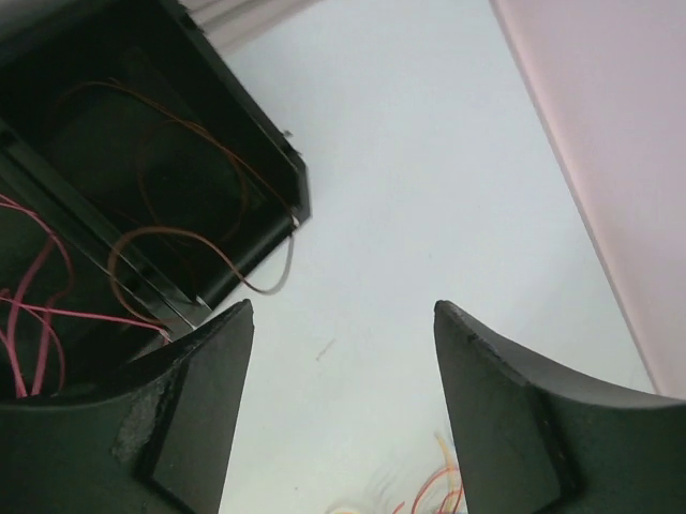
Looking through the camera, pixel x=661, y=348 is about 65.9cm away.
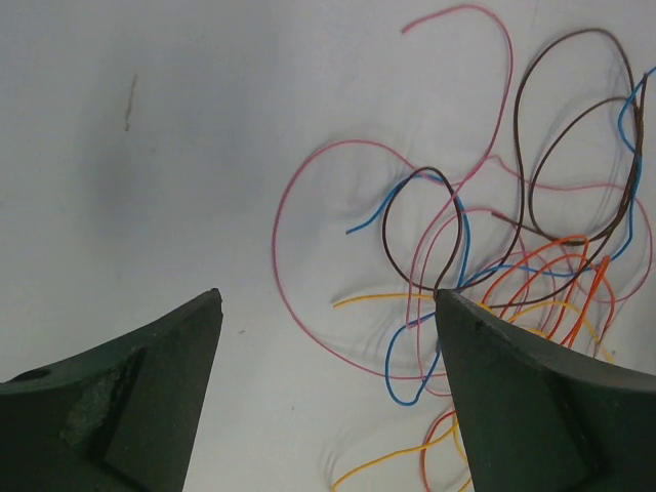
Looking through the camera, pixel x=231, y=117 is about 19.3cm away.
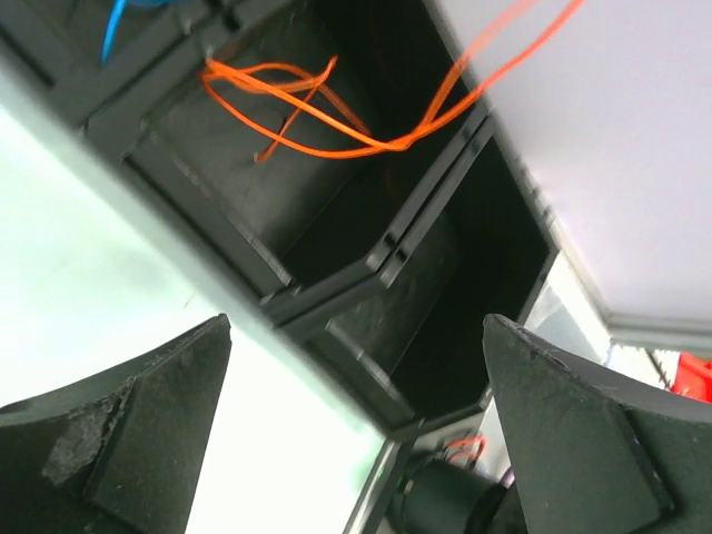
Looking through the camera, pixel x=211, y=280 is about 23.3cm away.
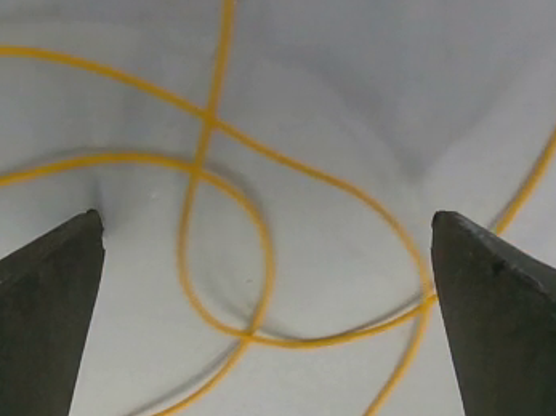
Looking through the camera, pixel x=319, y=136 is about 15.4cm away.
